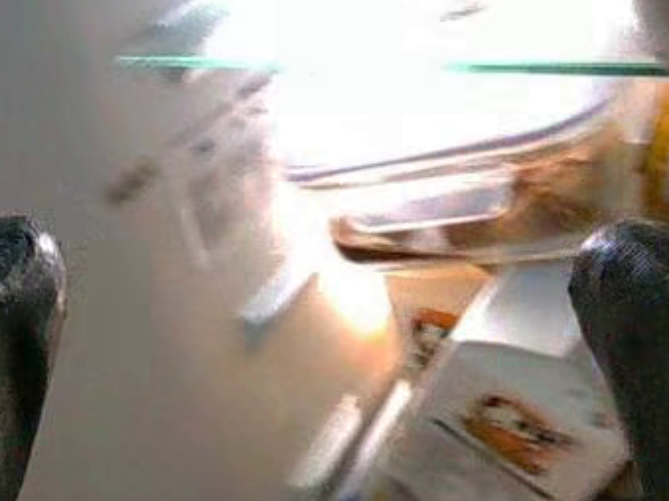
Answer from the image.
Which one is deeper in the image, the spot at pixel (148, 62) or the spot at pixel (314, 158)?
The spot at pixel (314, 158).
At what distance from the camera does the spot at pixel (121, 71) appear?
27.7 cm.
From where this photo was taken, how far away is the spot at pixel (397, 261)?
33.6 cm.
